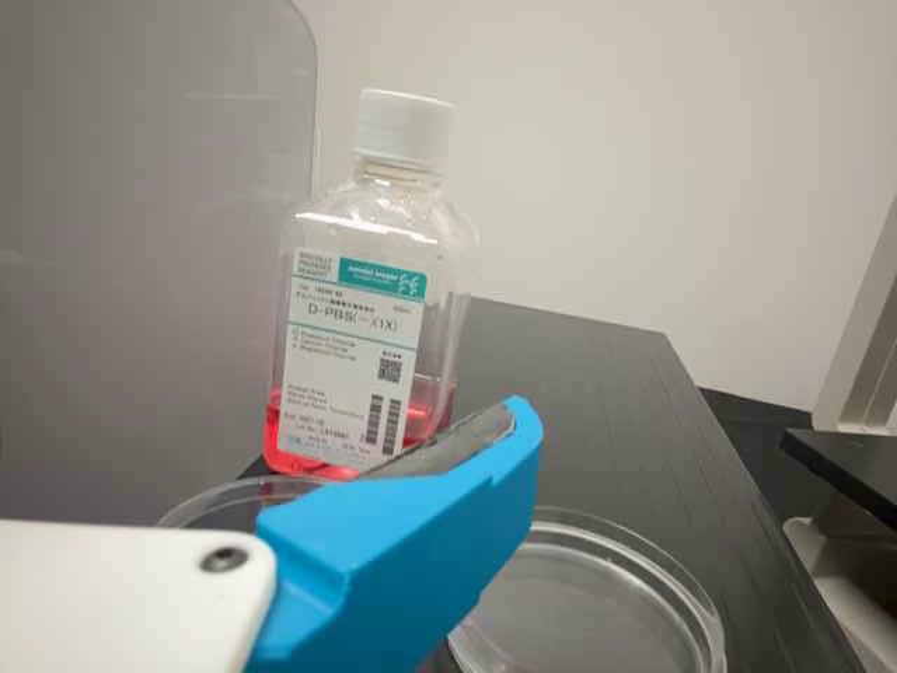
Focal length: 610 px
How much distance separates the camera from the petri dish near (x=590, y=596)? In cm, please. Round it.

23 centimetres

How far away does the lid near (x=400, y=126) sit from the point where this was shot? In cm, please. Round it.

25 centimetres

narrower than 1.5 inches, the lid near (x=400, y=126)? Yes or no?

yes

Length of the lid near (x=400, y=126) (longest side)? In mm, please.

37 millimetres

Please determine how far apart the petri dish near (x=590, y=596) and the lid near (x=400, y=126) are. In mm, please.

198 millimetres

